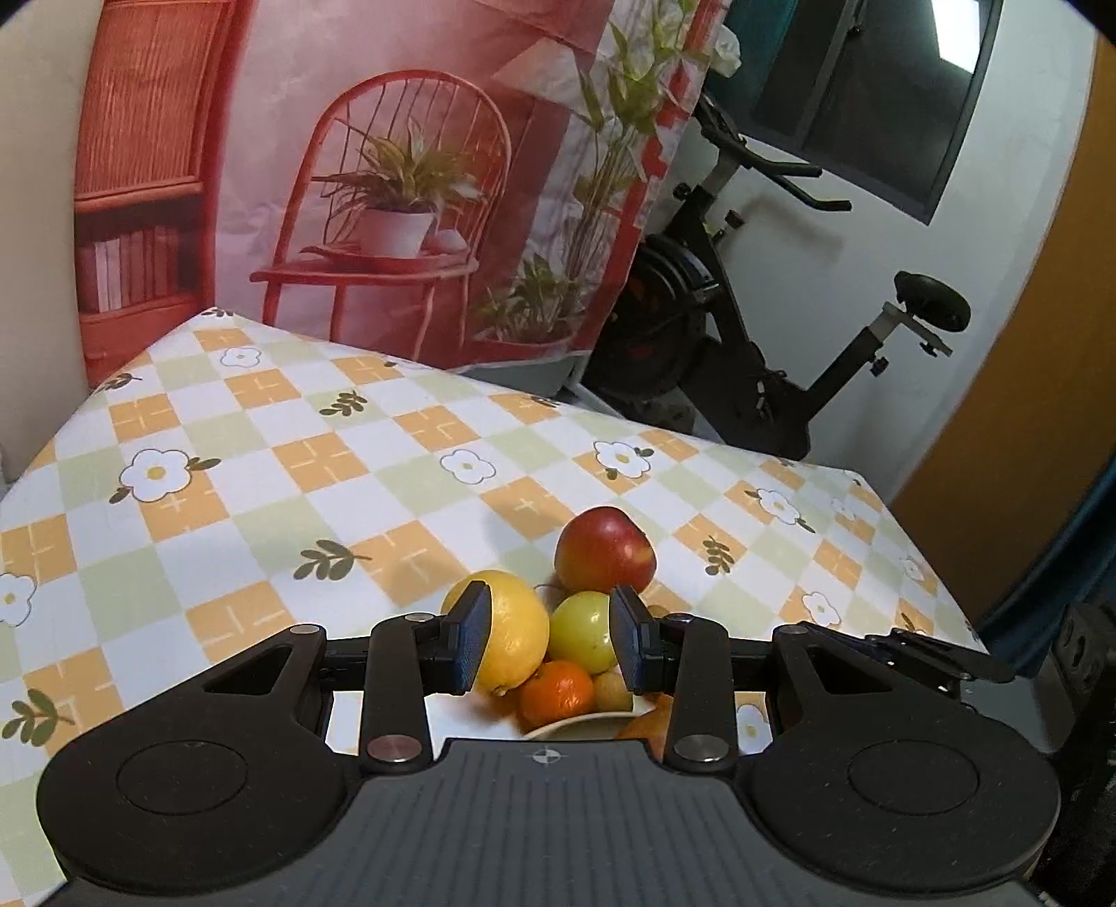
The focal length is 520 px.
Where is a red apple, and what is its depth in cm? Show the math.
Location: (602, 552)
Endpoints: (556, 549), (653, 549)
Apparent size = 653 − 556 = 97 px
True size ≈ 5.6 cm
Distance from the camera = focal length × true size ÷ apparent size = 520 × 5.6 ÷ 97 = 30.0 cm
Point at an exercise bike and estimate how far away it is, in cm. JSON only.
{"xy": [653, 347], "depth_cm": 141.2}
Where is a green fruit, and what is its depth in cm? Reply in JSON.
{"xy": [579, 638], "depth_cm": 25.9}
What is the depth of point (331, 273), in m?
0.75
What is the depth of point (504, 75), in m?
0.69
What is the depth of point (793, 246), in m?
1.31
